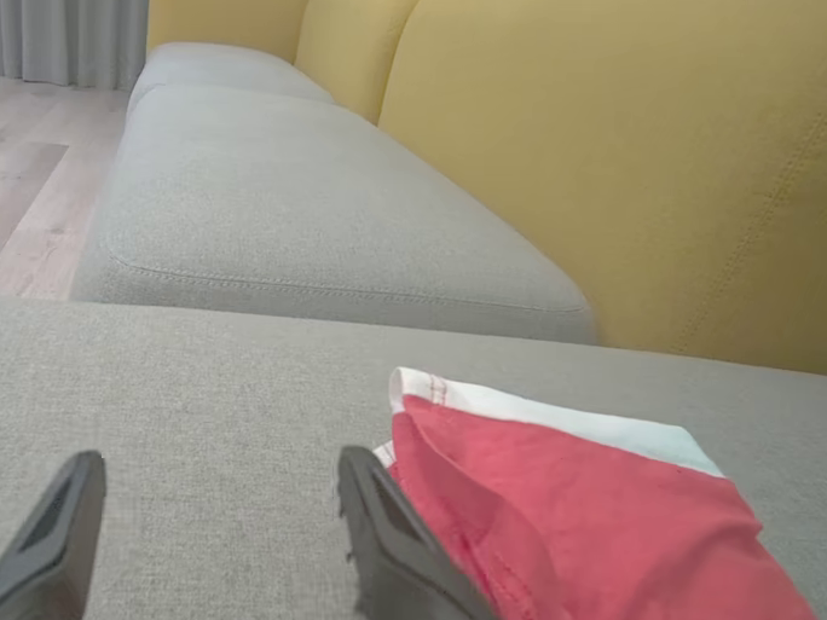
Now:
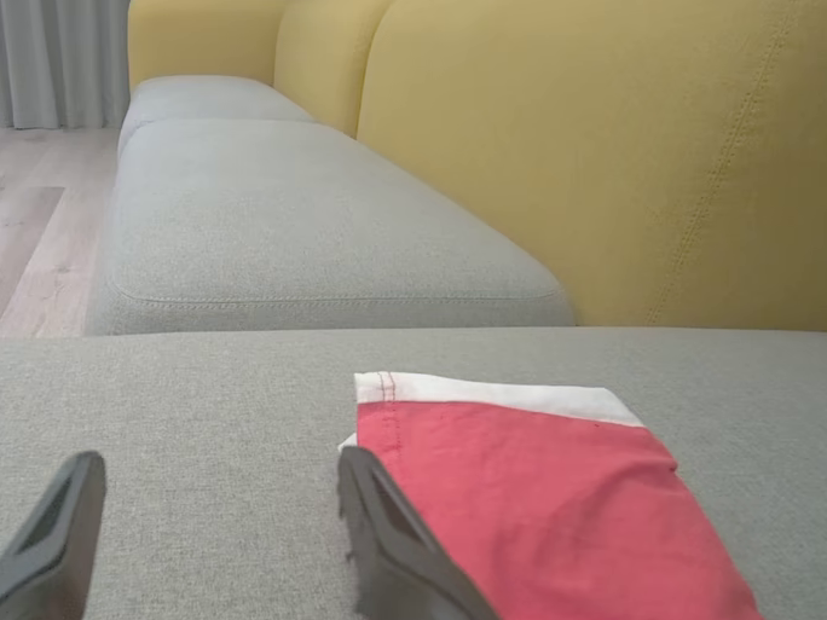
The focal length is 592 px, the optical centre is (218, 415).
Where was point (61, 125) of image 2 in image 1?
[71, 82]
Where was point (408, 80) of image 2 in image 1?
[439, 69]
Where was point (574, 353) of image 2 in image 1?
[614, 377]
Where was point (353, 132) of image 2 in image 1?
[375, 118]
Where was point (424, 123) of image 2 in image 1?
[452, 116]
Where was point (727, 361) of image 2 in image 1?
[776, 403]
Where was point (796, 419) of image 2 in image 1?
out of view
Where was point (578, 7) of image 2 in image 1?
[636, 5]
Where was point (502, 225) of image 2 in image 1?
[526, 230]
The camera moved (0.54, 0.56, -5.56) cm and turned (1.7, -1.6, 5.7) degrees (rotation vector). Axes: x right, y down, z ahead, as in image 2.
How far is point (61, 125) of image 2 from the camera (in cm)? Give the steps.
Same point in image 1: (71, 82)
Lens distortion: small
Corrected for the turn = (71, 82) rotated by (-1.7, 1.6, -5.7) degrees = (60, 122)
Parallax in y = 122 - 125 = -3 px, too small to triangulate
Depth ≈ 343.7 cm
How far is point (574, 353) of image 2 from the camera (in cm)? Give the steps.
Same point in image 1: (614, 377)
Lens distortion: small
Corrected for the turn = (614, 377) rotated by (-1.7, 1.6, -5.7) degrees = (632, 353)
Parallax in x = 632 - 574 = 58 px
Pixels from centre = 632 - 218 = 414 px
Depth = (focal length × move right - pixels from centre × move ahead) / parallax = (592 × 0.54 - 414 × (-5.56)) / 58 = (319.68 - (-2301.84)) / 58 = 2621.52 / 58 = 45.2 cm
